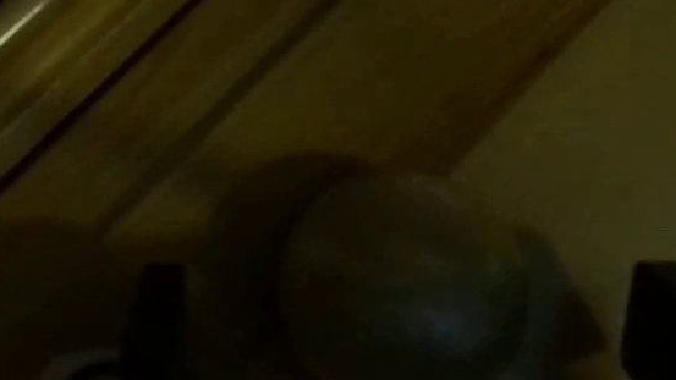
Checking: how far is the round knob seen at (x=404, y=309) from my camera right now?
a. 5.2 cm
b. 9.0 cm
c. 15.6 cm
c.
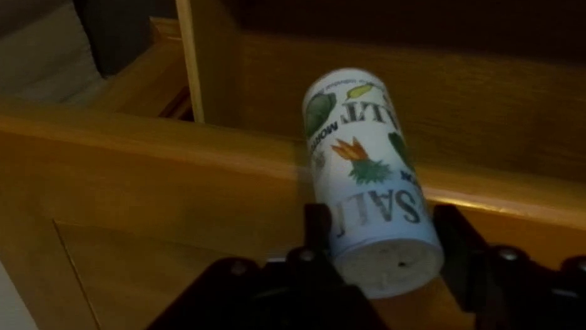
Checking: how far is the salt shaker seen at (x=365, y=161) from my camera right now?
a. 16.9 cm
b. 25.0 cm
a.
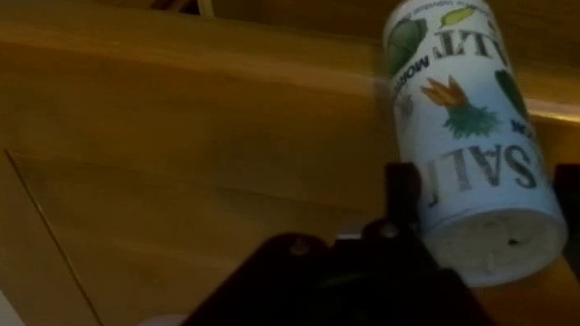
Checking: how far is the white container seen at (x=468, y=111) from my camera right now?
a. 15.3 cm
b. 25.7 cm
a.
